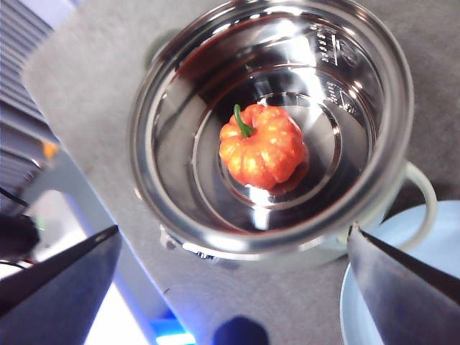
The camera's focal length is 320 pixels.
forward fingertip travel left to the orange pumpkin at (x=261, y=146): 15.5 centimetres
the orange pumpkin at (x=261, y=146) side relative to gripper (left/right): right
